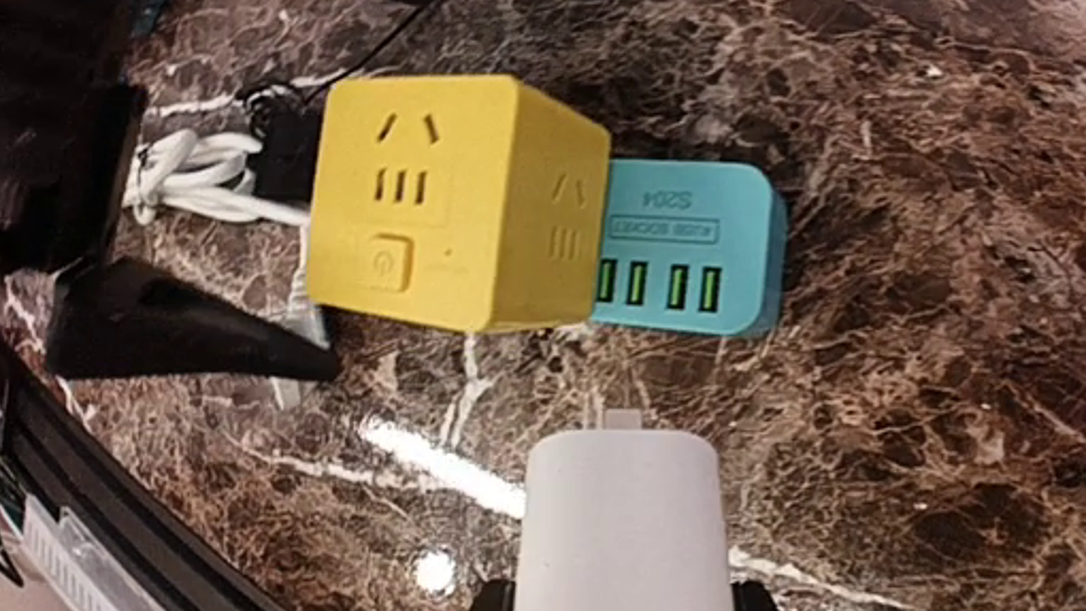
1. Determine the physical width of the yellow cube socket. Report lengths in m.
0.078 meters.
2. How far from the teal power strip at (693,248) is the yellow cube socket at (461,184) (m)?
0.072 meters.
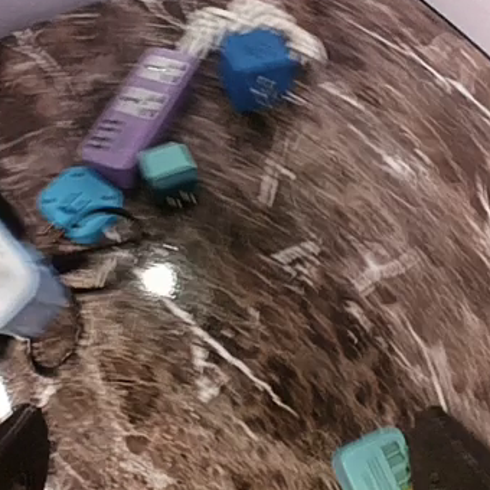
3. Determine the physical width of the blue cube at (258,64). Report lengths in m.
0.077 meters.
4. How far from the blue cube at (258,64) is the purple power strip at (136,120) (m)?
0.127 meters.
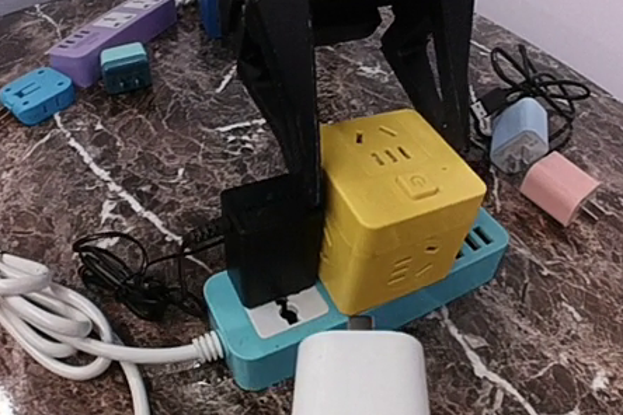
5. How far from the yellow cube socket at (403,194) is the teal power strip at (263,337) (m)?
0.083 meters.
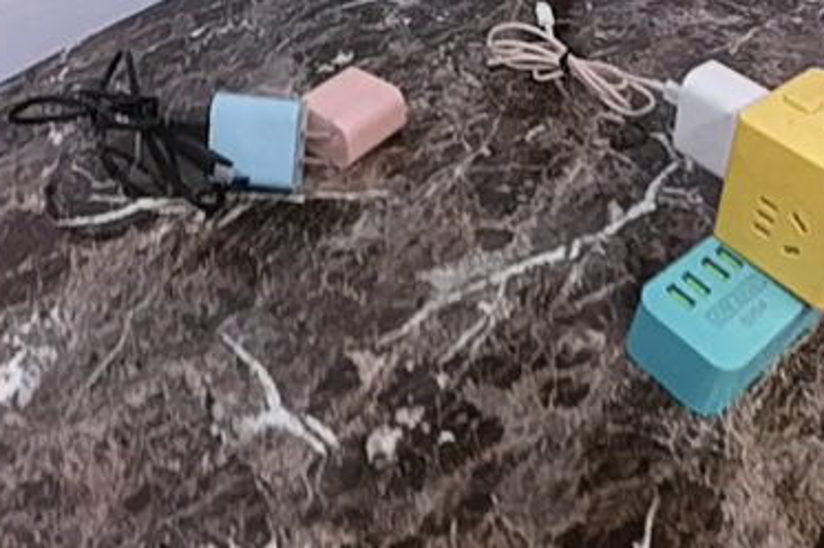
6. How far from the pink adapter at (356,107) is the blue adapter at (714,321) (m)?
0.198 meters.
